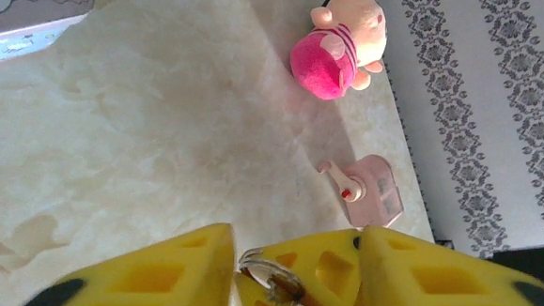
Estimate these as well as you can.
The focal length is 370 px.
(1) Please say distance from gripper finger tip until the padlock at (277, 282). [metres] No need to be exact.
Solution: ~0.02 metres
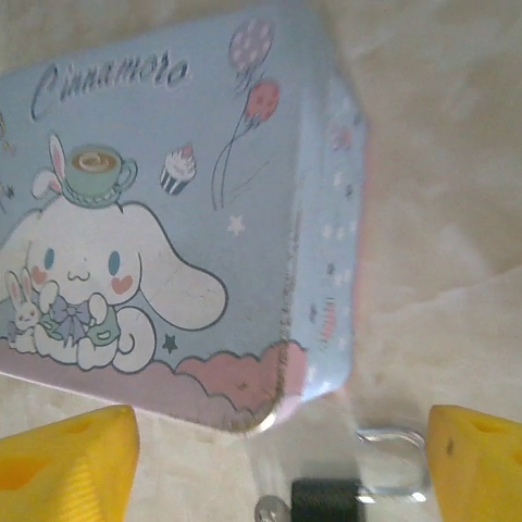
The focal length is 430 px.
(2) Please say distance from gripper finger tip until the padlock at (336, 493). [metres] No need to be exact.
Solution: ~0.09 metres
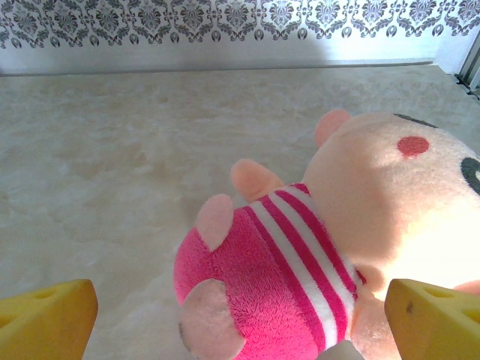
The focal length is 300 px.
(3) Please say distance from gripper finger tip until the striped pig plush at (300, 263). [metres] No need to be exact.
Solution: ~0.04 metres
